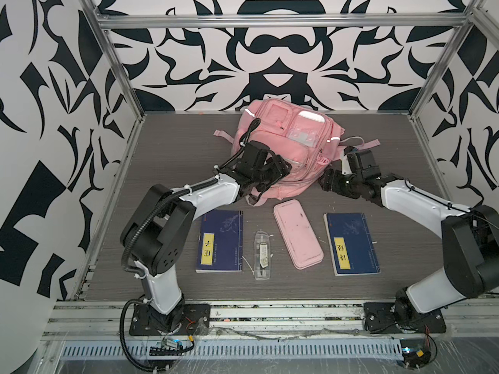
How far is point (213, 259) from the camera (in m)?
0.838
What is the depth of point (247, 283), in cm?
81.5
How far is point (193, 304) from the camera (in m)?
0.772
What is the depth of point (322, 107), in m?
1.289
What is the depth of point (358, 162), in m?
0.746
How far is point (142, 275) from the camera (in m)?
0.523
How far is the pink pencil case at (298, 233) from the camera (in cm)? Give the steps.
Opposite edges: (284, 240), (312, 226)
Physical span ≈ 9.7 cm
Apparent span = sqrt((312 - 284)^2 + (240 - 226)^2) = 31 px
Focal length ≈ 290 px
Depth = focal length * physical span / apparent span = 290 * 9.7 / 31 = 90.7 cm
